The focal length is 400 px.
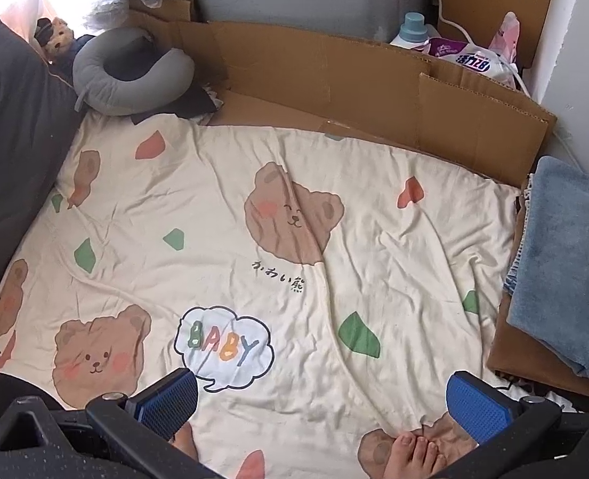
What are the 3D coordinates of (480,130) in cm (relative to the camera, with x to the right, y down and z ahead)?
(32.5, -20.2, 63.7)

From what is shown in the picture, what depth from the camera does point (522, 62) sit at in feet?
2.535

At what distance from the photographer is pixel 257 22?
803mm

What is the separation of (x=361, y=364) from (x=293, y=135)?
510 millimetres

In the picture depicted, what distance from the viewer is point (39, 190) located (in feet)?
2.773

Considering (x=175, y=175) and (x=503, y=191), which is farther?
(x=175, y=175)

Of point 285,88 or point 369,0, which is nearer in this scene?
point 369,0

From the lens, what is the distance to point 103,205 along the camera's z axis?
0.830 m

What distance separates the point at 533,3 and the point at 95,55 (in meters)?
1.036

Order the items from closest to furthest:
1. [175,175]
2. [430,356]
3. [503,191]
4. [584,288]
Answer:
1. [584,288]
2. [430,356]
3. [503,191]
4. [175,175]

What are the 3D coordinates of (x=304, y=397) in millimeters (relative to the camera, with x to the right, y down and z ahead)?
(12, 234, 560)

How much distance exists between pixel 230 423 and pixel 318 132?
24.41 inches

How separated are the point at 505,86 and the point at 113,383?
852 mm

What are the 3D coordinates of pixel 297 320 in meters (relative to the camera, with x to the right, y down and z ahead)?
(0.004, 0.130, 0.630)

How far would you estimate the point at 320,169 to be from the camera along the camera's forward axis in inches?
31.10

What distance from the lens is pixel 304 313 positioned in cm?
63.6

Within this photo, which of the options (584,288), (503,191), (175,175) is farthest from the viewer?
(175,175)

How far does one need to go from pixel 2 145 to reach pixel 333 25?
0.771 meters

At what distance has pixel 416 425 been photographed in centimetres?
50.9

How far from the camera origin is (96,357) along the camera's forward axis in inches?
25.57

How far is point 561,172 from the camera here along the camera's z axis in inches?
20.18

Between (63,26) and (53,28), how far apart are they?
3.0 cm

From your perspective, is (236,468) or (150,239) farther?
(150,239)
